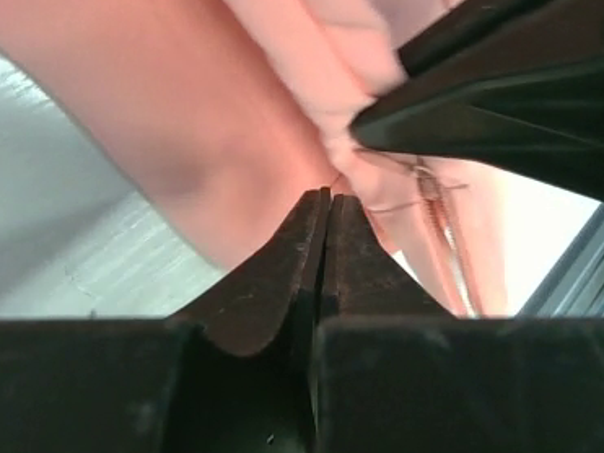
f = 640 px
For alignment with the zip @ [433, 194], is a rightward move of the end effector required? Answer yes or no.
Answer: yes
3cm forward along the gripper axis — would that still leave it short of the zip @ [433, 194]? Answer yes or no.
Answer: no
